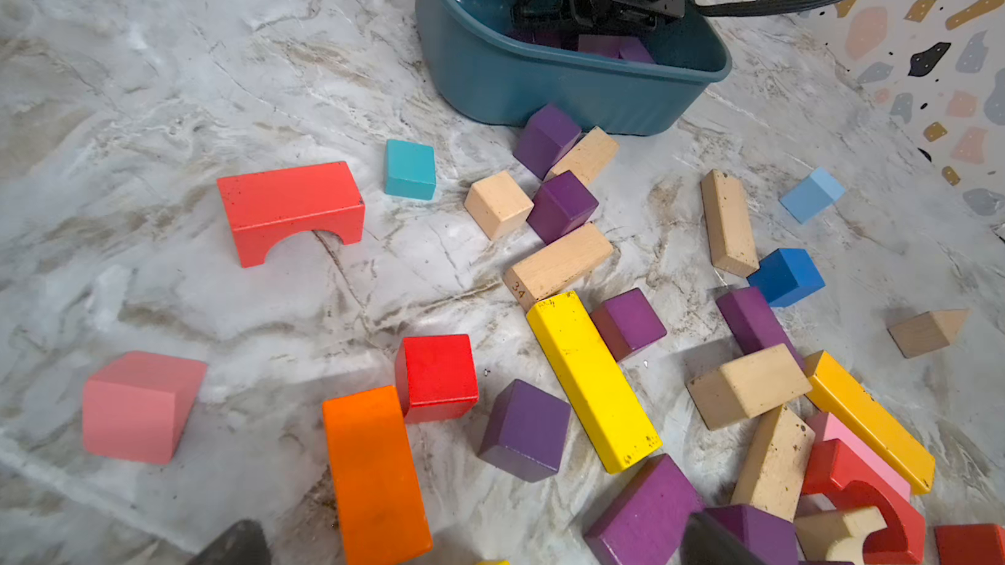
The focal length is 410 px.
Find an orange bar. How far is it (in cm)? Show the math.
Pixel: (373, 469)
Opposite edges: (334, 491), (415, 472)
Size in pixels = √((415 - 334)² + (491 - 472)²) = 83 px
Physical size ≈ 2.9 cm
Distance = focal length × physical size / size in pixels = 410 × 2.9 / 83 = 14.3 cm
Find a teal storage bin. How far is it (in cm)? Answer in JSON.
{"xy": [496, 77], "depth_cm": 25.3}
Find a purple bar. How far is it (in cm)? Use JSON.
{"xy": [636, 536], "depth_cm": 18.4}
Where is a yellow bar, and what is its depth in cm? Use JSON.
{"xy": [619, 428], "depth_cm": 20.4}
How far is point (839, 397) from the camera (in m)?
0.261
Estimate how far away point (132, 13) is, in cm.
24.3
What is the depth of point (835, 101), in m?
0.528
